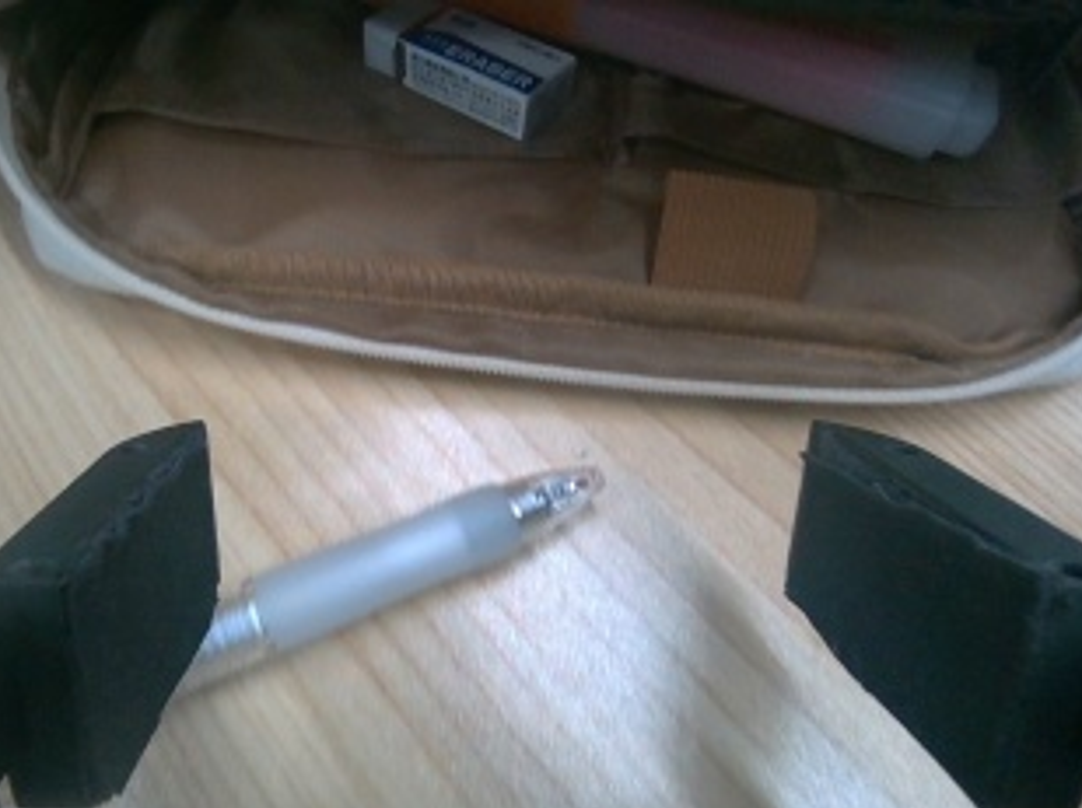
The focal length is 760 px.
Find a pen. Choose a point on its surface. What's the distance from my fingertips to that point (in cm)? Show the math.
Where the fingertips would meet: pixel (496, 463), depth: about 11.2 cm
Pen: pixel (299, 603), depth: about 10.9 cm
Forward = object depth - fingertip depth = 10.9 - 11.2 = -0.3 cm
Right of the fingertips: about -2.9 cm
Down from the fingertips: about 2.0 cm
Total distance = sqrt(forward^2 + right^2 + down^2) = sqrt((-0.3)^2 + (-2.9)^2 + 2.0^2) = 3.5 cm
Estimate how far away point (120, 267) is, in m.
0.127
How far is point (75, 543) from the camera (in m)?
0.063
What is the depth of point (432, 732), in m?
0.105
